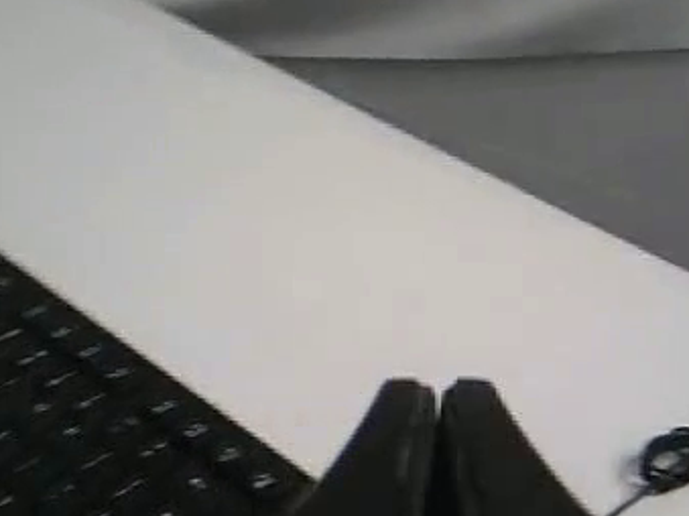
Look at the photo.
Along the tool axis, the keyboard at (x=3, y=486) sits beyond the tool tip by 20.8 cm.
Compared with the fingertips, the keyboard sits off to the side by 15.0 cm left.
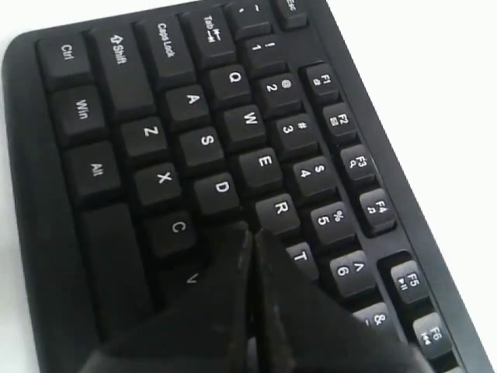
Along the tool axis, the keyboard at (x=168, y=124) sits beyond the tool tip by 4.2 cm.
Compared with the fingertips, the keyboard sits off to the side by 3.1 cm left.
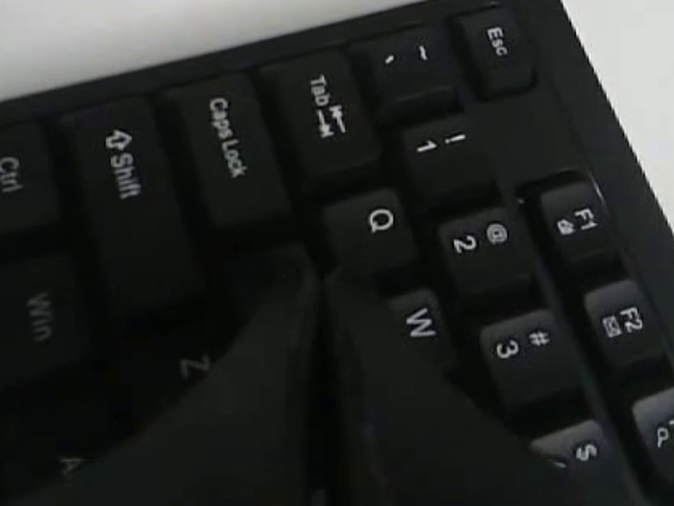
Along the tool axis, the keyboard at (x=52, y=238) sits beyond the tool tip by 1.9 cm.
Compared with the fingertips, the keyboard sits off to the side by 4.5 cm left.
